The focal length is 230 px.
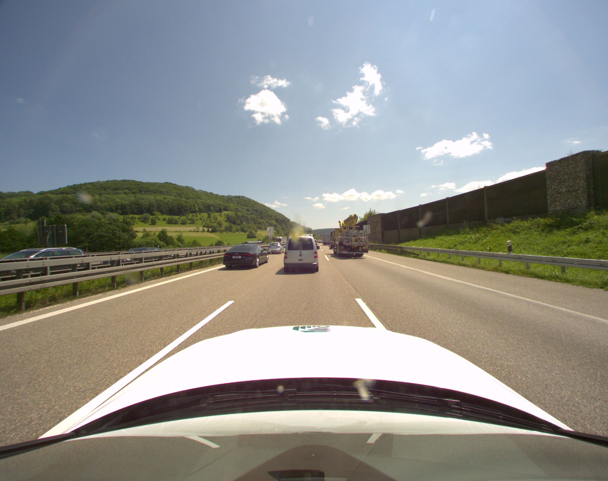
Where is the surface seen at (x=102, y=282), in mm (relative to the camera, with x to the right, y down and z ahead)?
(-7414, 1545, 8194)

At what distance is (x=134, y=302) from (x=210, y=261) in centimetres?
1079

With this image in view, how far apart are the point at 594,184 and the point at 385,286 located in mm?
14570

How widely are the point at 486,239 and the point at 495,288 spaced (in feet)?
41.1

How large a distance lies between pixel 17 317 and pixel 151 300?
8.53 feet

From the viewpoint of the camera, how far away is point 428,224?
28076mm

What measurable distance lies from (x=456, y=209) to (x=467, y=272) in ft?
52.8

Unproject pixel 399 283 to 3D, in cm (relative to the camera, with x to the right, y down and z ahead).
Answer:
(317, 151, 786)

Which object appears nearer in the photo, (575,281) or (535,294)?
(535,294)

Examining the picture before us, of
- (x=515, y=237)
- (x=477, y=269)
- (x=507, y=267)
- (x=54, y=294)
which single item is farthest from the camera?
(x=515, y=237)

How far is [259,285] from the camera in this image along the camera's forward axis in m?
7.91

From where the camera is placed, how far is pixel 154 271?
35.6ft

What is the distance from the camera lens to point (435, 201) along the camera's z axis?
86.7 feet

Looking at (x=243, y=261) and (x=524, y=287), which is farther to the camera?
(x=243, y=261)

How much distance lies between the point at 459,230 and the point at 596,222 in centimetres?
1040

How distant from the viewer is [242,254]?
12286mm

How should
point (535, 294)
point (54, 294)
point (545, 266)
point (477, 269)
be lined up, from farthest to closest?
1. point (477, 269)
2. point (545, 266)
3. point (54, 294)
4. point (535, 294)

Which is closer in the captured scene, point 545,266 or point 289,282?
point 289,282

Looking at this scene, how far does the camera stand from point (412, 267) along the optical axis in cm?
1224

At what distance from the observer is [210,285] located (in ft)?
26.5

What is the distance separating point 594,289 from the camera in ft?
20.9

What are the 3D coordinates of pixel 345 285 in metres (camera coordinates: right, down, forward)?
(1.27, 1.55, 7.69)

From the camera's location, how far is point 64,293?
6.74 metres
